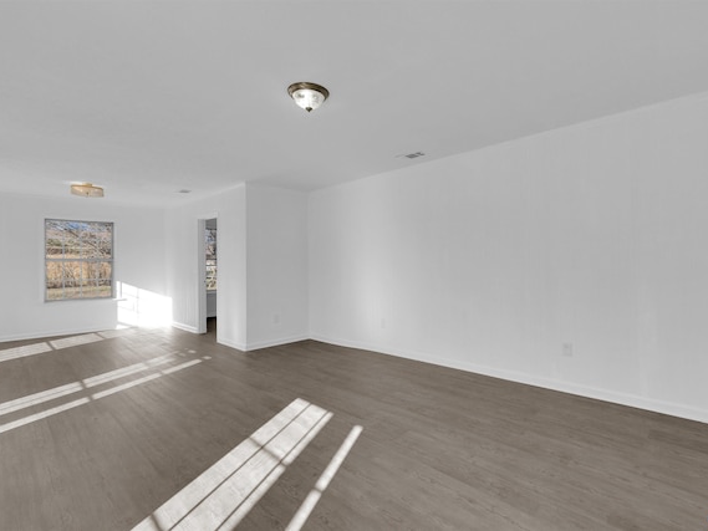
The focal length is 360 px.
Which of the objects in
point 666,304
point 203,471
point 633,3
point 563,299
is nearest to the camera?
point 633,3

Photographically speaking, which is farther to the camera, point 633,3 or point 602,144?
point 602,144

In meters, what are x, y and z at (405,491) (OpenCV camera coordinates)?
(0.28, 1.25, 2.01)

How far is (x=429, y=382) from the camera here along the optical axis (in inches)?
151

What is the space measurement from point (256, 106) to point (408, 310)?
303 centimetres

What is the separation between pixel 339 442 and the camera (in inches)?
102

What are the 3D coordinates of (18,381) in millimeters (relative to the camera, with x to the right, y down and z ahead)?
(-3716, 1282, 4112)

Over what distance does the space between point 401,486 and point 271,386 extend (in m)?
2.10

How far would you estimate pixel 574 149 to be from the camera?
3359mm

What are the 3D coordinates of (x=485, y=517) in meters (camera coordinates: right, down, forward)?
(0.65, 1.25, 1.80)

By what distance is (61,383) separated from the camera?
401 centimetres

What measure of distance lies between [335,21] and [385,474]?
2.53m

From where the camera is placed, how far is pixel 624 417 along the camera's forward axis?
2865 mm

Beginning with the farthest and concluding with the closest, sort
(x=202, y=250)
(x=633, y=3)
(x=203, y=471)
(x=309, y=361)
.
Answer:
(x=202, y=250) → (x=309, y=361) → (x=203, y=471) → (x=633, y=3)

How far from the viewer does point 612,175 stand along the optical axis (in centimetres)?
316

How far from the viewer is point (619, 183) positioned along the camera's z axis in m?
3.13

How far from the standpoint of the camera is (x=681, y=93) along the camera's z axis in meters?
2.72

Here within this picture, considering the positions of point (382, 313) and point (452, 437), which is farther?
point (382, 313)

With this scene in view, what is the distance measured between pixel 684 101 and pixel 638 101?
32cm

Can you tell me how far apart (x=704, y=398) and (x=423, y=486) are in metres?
2.41

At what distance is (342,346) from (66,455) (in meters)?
3.54

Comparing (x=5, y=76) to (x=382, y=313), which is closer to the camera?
(x=5, y=76)

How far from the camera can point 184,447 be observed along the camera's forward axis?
8.42 feet
